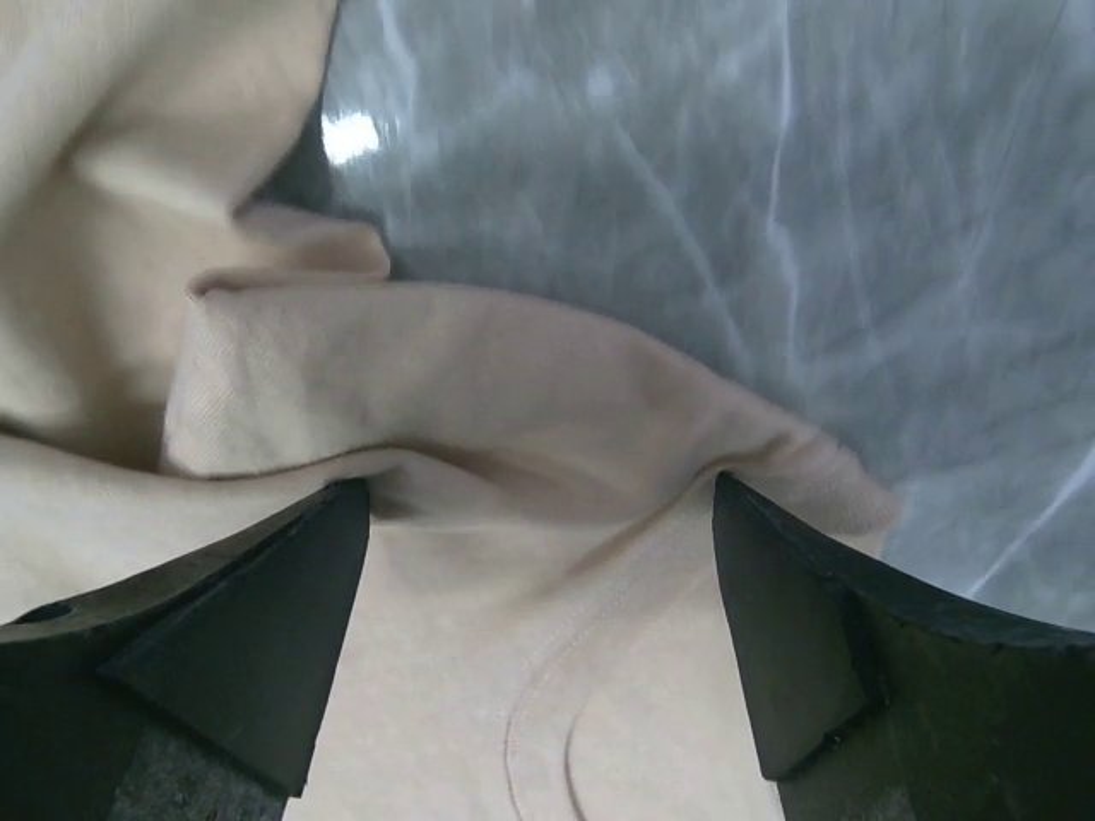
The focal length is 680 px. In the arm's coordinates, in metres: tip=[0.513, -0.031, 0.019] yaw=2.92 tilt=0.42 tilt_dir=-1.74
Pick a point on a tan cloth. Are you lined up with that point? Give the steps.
Tan cloth: pixel (538, 667)
Where the gripper would land: (537, 490)
Offset right in the image ≈ -0.001 m
Offset up in the image ≈ -0.062 m
Image right, in the arm's axes = (cos(yaw), sin(yaw)) = (cos(2.92), sin(2.92)) = (-0.976, 0.220)
Image up, in the arm's axes = (-sin(yaw), cos(yaw)) = (-0.220, -0.976)
Move = offset right · image right + offset up · image up = -0.001 · (-0.976, 0.220) + (-0.062) · (-0.220, -0.976) = (0.015, 0.060) m
New position = tip + move = (0.513, -0.031) + (0.015, 0.060) = (0.528, 0.029) m
Length of the move = √(0.015² + 0.060²) = 0.062 m
Lined up (within 0.02 m)? 0.062 ≥ 0.02, so no
